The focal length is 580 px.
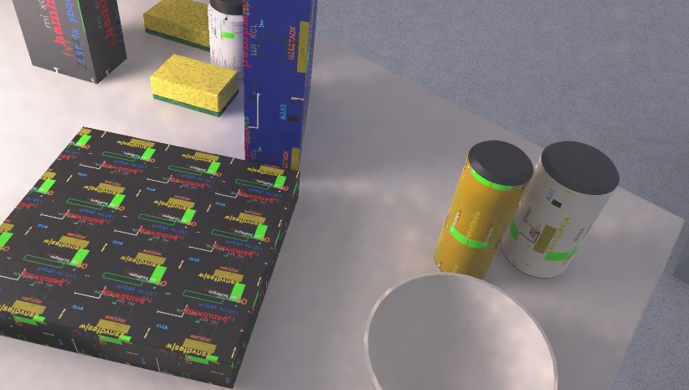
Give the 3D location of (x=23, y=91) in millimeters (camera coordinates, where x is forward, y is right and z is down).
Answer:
(662, -371, -119)

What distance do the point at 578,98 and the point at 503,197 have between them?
208.1cm

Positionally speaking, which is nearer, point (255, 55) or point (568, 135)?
point (255, 55)

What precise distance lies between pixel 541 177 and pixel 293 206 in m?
0.232

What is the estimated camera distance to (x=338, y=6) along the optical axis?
8.702ft

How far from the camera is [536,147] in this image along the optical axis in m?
0.696

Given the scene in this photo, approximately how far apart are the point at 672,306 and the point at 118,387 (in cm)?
162.4

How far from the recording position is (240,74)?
71.3cm

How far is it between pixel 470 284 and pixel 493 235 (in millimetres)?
46

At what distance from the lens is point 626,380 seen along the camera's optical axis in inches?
56.63

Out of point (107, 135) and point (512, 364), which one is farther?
point (107, 135)

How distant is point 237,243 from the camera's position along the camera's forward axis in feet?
1.610

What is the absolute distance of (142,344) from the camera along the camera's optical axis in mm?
416

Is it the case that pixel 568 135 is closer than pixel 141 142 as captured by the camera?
No

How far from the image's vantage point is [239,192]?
1.750 ft

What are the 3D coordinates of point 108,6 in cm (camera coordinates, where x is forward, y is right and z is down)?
(66.3, -27.3, -21.8)

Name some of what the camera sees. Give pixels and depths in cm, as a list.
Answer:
- box [141, 255]: 47.1 cm
- sponge [179, 22]: 75.4 cm
- can [558, 207]: 48.6 cm

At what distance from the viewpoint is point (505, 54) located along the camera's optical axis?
250.9 centimetres
